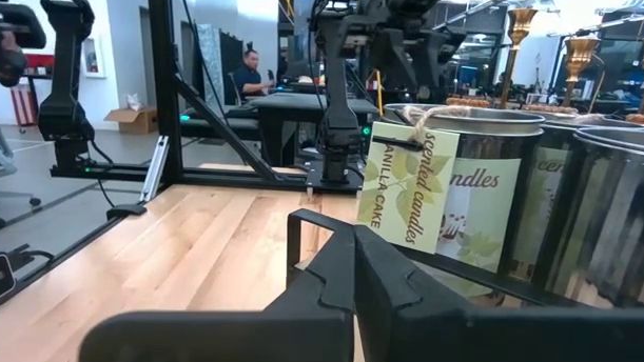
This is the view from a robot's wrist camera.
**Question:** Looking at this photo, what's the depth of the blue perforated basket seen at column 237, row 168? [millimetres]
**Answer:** This image doesn't seem to have a blue perforated basket in it.

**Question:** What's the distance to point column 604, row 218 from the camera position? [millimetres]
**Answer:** 117 millimetres.

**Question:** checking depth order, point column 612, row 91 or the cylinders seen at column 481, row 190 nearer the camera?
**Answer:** The cylinders seen at column 481, row 190 is nearer the lens.

